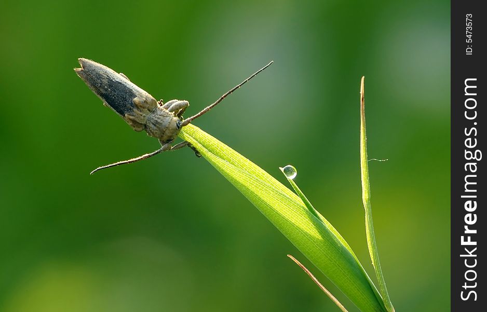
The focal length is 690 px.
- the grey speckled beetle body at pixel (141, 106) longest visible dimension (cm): 1.2
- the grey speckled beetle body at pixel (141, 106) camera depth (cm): 5.4
